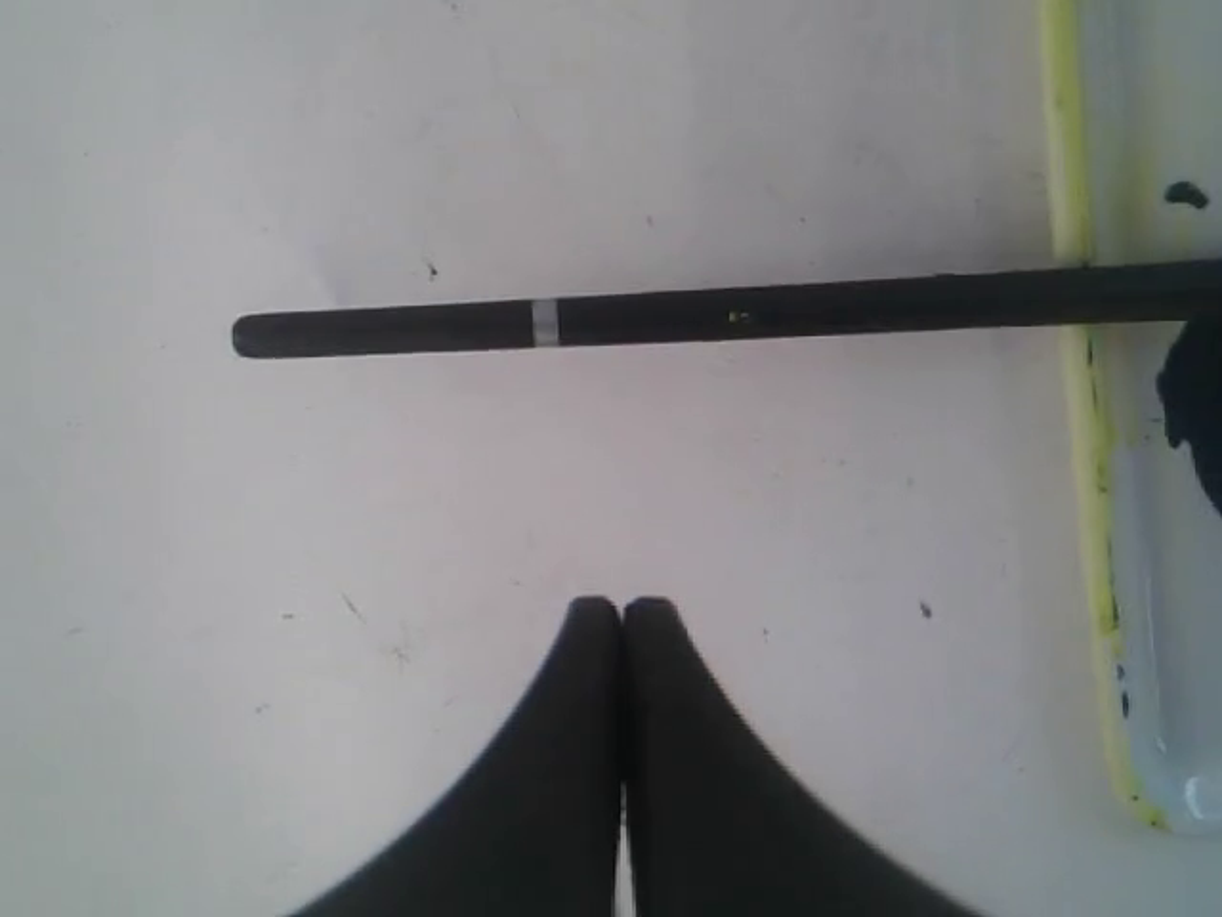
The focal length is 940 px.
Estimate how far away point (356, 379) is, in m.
0.21
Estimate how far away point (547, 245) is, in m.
0.20
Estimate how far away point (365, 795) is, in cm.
24.0
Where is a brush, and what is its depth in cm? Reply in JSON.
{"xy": [726, 314], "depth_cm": 18.4}
